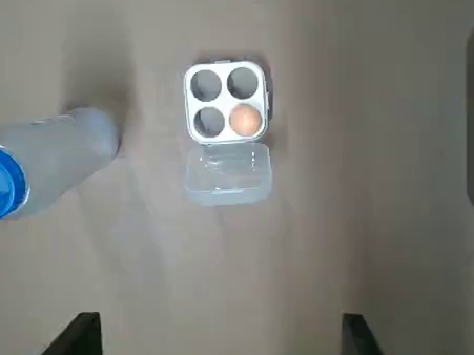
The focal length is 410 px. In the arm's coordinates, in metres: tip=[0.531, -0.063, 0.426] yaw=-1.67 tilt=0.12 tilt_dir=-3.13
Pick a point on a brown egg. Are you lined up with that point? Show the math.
Brown egg: at (245, 118)
Spot straight below the gripper: (239, 154)
Gap right in the picture: about 0.007 m
Gap up in the picture: about 0.048 m
Picture right, in the arm's axes = (cos(yaw), sin(yaw)) = (cos(-1.67), sin(-1.67)) = (-0.099, -0.995)
Picture up, in the arm's axes = (-sin(yaw), cos(yaw)) = (0.995, -0.099)
Move = gap right * picture right + gap up * picture up = 0.007 * (-0.099, -0.995) + 0.048 * (0.995, -0.099) = (0.047, -0.012) m
Goal = tip + move = (0.531, -0.063) + (0.047, -0.012) = (0.578, -0.075) m
Distance to move = sqrt(0.047^2 + (-0.012)^2) = 0.049 m
Lined up (within 0.02 m)? 0.049 >= 0.02, so no
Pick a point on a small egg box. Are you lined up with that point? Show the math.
Small egg box: at (221, 86)
Spot straight below the gripper: (239, 154)
Gap right in the picture: about -0.023 m
Gap up in the picture: about 0.086 m
Picture right, in the arm's axes = (cos(yaw), sin(yaw)) = (cos(-1.67), sin(-1.67)) = (-0.099, -0.995)
Picture up, in the arm's axes = (-sin(yaw), cos(yaw)) = (0.995, -0.099)
Move = gap right * picture right + gap up * picture up = -0.023 * (-0.099, -0.995) + 0.086 * (0.995, -0.099) = (0.088, 0.014) m
Goal = tip + move = (0.531, -0.063) + (0.088, 0.014) = (0.619, -0.049) m
Distance to move = sqrt(0.088^2 + 0.014^2) = 0.089 m
Lined up (within 0.02 m)? 0.089 >= 0.02, so no
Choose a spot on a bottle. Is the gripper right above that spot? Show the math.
Bottle: at (14, 170)
Spot straight below the gripper: (239, 154)
Gap right in the picture: about -0.188 m
Gap up in the picture: about 0.019 m (measured in the arm's xy plane; from this camera angle, the point appears below the landing spot)
Picture right, in the arm's axes = (cos(yaw), sin(yaw)) = (cos(-1.67), sin(-1.67)) = (-0.099, -0.995)
Picture up, in the arm's axes = (-sin(yaw), cos(yaw)) = (0.995, -0.099)
Move = gap right * picture right + gap up * picture up = -0.188 * (-0.099, -0.995) + 0.019 * (0.995, -0.099) = (0.038, 0.185) m
Goal = tip + move = (0.531, -0.063) + (0.038, 0.185) = (0.569, 0.122) m
Distance to move = sqrt(0.038^2 + 0.185^2) = 0.189 m
Lined up (within 0.02 m)? 0.189 >= 0.02, so no
